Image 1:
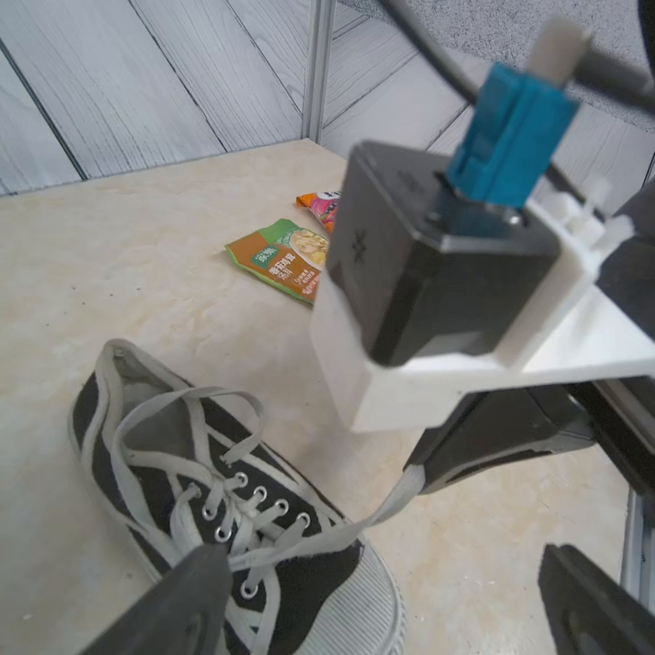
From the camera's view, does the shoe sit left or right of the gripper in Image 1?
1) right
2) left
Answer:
2) left
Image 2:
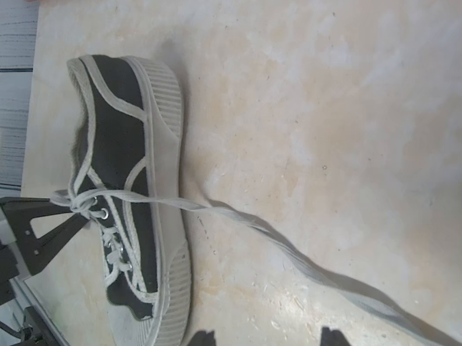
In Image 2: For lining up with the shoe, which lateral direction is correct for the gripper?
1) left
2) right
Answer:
1) left
